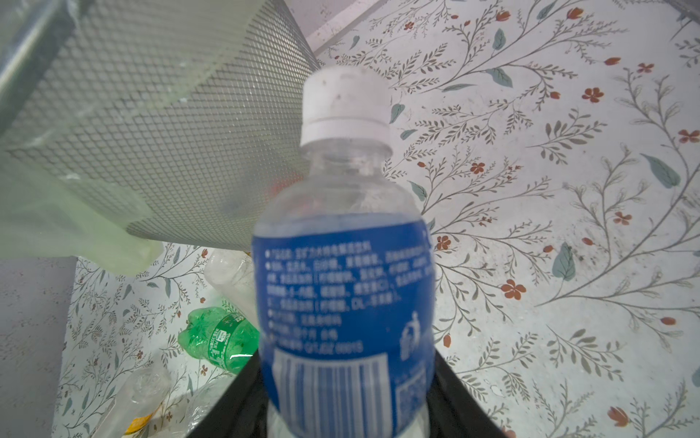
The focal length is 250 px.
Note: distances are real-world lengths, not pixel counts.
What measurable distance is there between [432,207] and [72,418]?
739 millimetres

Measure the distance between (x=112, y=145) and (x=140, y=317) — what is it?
50.4 cm

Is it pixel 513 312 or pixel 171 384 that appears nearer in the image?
pixel 513 312

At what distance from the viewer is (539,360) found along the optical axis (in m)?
0.217

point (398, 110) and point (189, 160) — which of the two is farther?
point (398, 110)

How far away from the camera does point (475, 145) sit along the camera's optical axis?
0.291 metres

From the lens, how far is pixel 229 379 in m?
0.343

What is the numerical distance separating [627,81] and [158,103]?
1.307ft

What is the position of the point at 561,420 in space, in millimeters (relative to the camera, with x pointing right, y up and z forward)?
(177, -161, 202)

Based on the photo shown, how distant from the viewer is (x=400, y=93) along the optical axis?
1.159ft

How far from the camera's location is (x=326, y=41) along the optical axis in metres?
0.462

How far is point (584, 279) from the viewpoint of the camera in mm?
220

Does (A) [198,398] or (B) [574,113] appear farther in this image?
(A) [198,398]

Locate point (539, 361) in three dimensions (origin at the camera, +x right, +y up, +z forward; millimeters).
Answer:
(171, -124, 217)

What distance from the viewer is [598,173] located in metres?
0.236

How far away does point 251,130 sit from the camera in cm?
15.5

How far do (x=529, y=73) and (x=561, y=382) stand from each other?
30.1cm

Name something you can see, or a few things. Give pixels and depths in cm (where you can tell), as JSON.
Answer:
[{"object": "clear blue-labelled bottle", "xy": [343, 288]}, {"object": "bin", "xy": [170, 132], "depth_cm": 11.7}, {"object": "hanging liner bag", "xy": [76, 227], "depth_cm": 12.3}]
